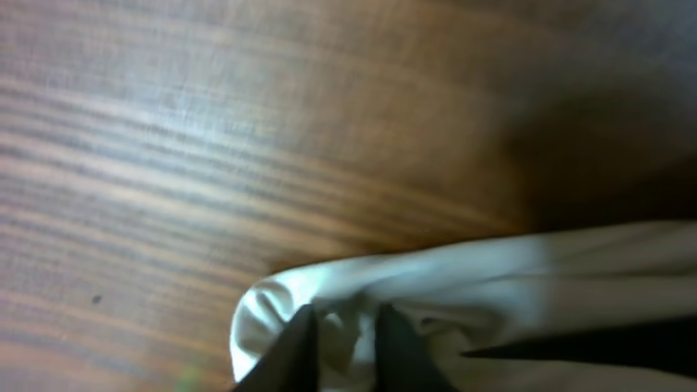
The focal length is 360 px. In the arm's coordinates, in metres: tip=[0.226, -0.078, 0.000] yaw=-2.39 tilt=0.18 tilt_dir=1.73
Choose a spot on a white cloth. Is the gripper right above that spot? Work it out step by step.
White cloth: at (504, 290)
Going straight down, the gripper lands at: (345, 321)
Gap right in the image ~ 0.039 m
Gap up in the image ~ 0.013 m
Image right, in the arm's axes = (cos(yaw), sin(yaw)) = (cos(-2.39), sin(-2.39)) = (-0.731, -0.683)
Image up, in the arm's axes = (-sin(yaw), cos(yaw)) = (0.683, -0.731)
Move = gap right * image right + gap up * image up = 0.039 * (-0.731, -0.683) + 0.013 * (0.683, -0.731) = (-0.020, -0.036) m
Target = tip + move = (0.226, -0.078) + (-0.020, -0.036) = (0.206, -0.114) m
Distance to move = sqrt((-0.020)**2 + (-0.036)**2) = 0.041 m
Lined up (within 0.02 m)? 0.041 >= 0.02, so no
